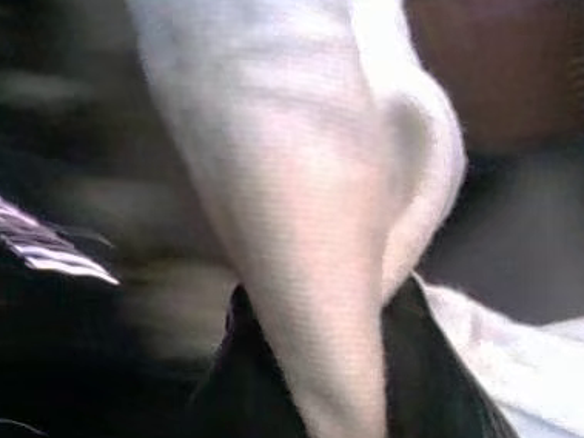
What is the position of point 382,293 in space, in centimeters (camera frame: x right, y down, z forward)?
(1.0, 0.8, 6.9)

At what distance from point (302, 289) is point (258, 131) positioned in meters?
0.016

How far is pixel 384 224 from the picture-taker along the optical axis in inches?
2.71

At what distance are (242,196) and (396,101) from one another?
27 mm

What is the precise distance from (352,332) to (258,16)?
3.4 cm

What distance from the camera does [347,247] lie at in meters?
0.061

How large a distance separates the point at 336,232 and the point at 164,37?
29 mm

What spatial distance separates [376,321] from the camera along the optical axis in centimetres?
6.4

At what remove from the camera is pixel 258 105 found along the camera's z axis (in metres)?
0.062

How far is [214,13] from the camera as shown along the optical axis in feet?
0.216

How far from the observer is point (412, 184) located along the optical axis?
7.7 centimetres

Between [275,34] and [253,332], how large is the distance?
1.24 inches

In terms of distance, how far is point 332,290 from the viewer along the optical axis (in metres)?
0.061

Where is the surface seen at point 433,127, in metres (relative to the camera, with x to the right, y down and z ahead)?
(0.017, -0.011, 0.075)

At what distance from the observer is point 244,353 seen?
0.212 ft

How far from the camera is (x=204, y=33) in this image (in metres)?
0.066

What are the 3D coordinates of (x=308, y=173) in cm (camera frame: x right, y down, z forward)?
(0.2, -0.4, 6.0)
